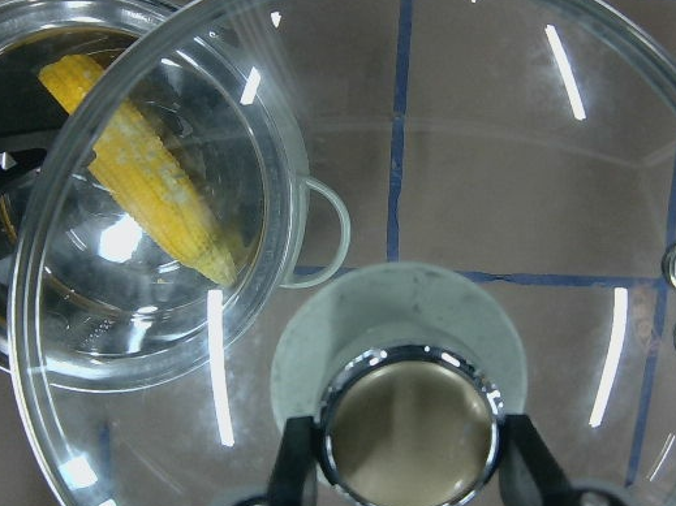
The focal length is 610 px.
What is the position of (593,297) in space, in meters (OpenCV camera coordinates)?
(0.217, 0.038, 0.510)

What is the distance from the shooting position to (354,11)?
453 millimetres

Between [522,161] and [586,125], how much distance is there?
6.2 cm

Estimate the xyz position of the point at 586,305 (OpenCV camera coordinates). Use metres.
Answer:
(0.212, 0.044, 0.511)

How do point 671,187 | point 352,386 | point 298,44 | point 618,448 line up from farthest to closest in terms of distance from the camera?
1. point 618,448
2. point 671,187
3. point 298,44
4. point 352,386

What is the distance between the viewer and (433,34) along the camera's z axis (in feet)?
1.506

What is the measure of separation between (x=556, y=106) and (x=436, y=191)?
11.3 centimetres

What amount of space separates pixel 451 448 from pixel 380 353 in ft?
0.088

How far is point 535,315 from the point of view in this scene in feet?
1.683

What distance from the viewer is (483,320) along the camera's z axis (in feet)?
0.523

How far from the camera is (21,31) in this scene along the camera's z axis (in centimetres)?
34.4

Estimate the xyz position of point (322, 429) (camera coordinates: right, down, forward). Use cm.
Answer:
(-0.4, 4.1, 14.1)

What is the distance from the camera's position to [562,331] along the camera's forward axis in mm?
517

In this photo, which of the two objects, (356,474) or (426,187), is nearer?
(356,474)

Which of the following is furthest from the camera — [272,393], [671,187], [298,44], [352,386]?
[671,187]

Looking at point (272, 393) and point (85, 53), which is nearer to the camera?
point (272, 393)

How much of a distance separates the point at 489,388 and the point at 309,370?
0.049 metres

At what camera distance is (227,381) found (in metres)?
0.307

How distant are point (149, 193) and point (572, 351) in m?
0.349

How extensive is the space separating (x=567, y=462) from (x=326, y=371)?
312 millimetres

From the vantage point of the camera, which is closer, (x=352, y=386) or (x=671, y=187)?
(x=352, y=386)

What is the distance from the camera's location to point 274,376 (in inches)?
6.64

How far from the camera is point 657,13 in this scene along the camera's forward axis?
0.458 m
